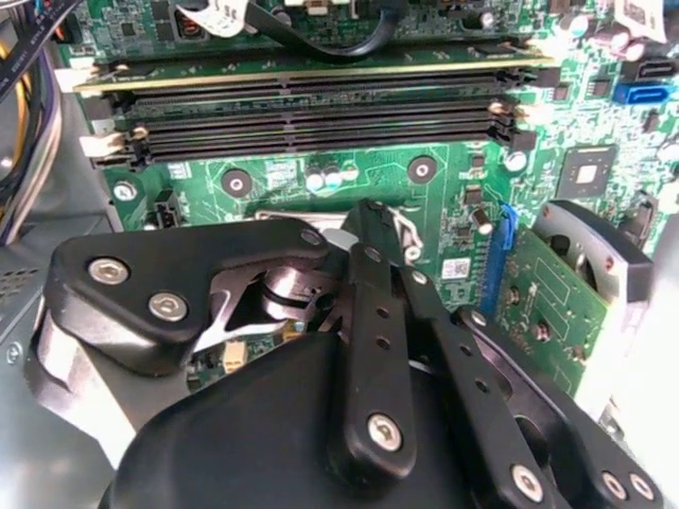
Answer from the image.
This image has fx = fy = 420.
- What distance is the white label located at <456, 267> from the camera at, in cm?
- Looks like 20.1 cm.
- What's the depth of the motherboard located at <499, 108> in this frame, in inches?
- Around 6.0 in.
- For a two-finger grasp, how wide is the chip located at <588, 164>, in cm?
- Looks like 2.1 cm.
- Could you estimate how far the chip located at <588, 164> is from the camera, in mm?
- 176 mm, roughly.
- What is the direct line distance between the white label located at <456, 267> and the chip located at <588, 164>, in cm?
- I'd say 7.1 cm.
